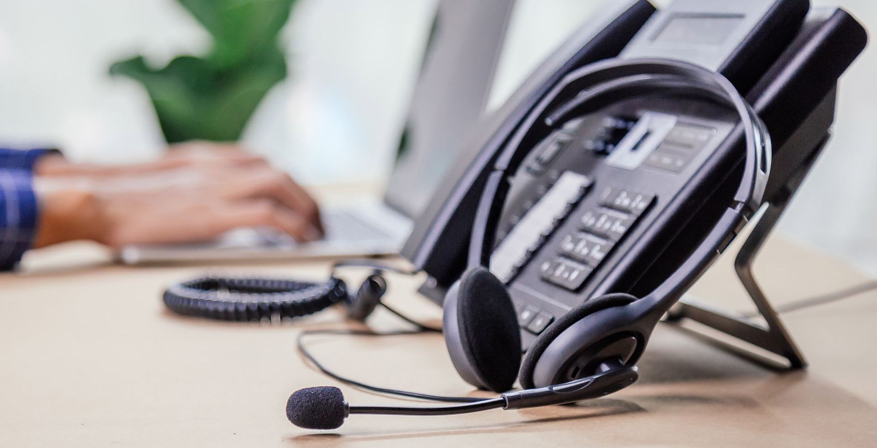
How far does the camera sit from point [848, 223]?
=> 34 in
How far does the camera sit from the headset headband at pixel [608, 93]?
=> 24 in
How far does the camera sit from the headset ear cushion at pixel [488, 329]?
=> 20 in
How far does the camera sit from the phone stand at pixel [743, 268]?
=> 23 in
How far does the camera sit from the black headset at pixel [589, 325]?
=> 19 in
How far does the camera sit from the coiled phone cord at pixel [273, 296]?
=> 27 in
